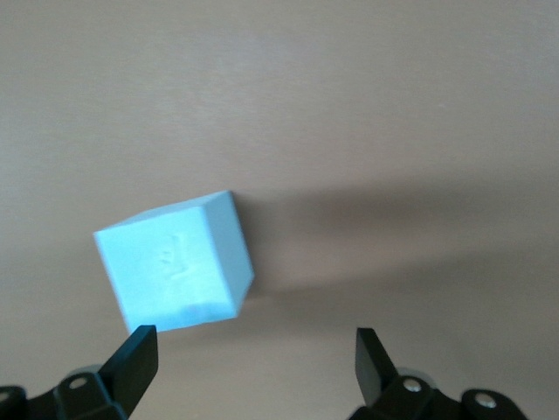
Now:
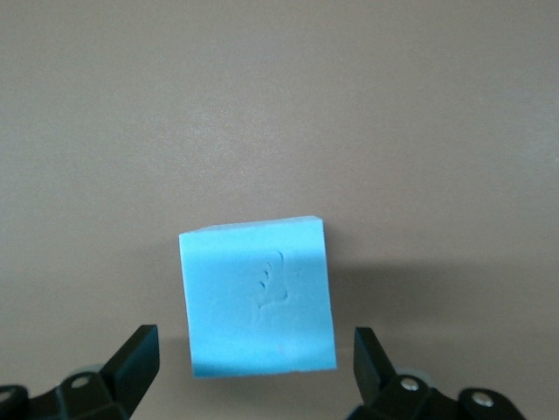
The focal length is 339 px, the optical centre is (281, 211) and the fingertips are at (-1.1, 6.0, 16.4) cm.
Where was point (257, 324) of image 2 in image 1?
[168, 292]
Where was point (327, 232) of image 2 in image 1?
[242, 201]
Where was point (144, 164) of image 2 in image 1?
[82, 166]
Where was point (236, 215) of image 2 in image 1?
[166, 198]
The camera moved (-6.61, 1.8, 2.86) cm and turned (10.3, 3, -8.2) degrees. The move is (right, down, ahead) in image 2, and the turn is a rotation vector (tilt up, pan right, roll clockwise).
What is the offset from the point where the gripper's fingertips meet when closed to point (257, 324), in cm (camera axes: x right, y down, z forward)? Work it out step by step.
Same point in image 1: (168, 292)
Lens distortion: small
Corrected for the turn = (168, 292) rotated by (-10.3, -3, 8.2) degrees = (125, 342)
Parallax in x = 125 - 257 = -132 px
Pixels from centre = 125 - 281 = -156 px
Depth = (focal length * move right - pixels from centre * move ahead) / parallax = (339 * (-6.61) - (-156) * 2.86) / (-132) = (-2240.79 - (-446.16)) / (-132) = -1794.63 / (-132) = 13.6 cm
Right of the camera = (x - centre x) * depth / focal length = (257 - 281) * 13.6 / 339 = -1.0 cm
Down from the camera = (y - centre y) * depth / focal length = (324 - 211) * 13.6 / 339 = 4.5 cm
Offset = (right, down, depth) - fingertips = (-1.0, 4.5, 13.6) - (-1.1, 6.0, 16.4) = (0.1, -1.5, -2.8) cm
Between the fingers? maybe
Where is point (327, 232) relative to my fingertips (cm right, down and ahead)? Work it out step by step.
Same point in image 1: (242, 201)
Lens distortion: small
Corrected for the turn = (242, 201) rotated by (-10.3, -3, 8.2) degrees = (221, 255)
Parallax in x = 221 - 327 = -106 px
Pixels from centre = 221 - 281 = -60 px
Depth = (focal length * move right - pixels from centre * move ahead) / parallax = (339 * (-6.61) - (-60) * 2.86) / (-106) = (-2240.79 - (-171.6)) / (-106) = -2069.19 / (-106) = 19.5 cm
Right of the camera = (x - centre x) * depth / focal length = (327 - 281) * 19.5 / 339 = 2.6 cm
Down from the camera = (y - centre y) * depth / focal length = (232 - 211) * 19.5 / 339 = 1.2 cm
Offset = (right, down, depth) - fingertips = (2.6, 1.2, 19.5) - (-1.1, 6.0, 16.4) = (3.7, -4.8, 3.1) cm
Between the fingers? no
